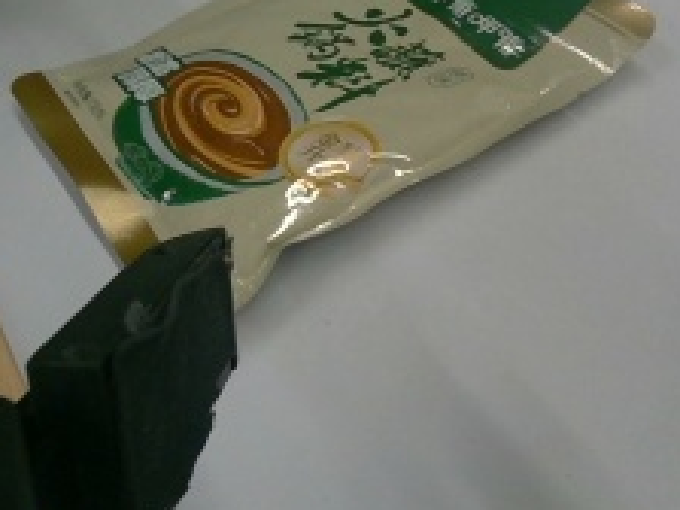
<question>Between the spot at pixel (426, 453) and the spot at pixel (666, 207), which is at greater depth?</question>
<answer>the spot at pixel (666, 207)</answer>
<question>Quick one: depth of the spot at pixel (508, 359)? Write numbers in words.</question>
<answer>seventeen centimetres</answer>
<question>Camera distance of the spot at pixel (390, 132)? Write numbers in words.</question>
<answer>twenty centimetres</answer>
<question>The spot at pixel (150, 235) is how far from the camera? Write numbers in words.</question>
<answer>nineteen centimetres</answer>
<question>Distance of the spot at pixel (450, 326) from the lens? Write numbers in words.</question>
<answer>eighteen centimetres</answer>
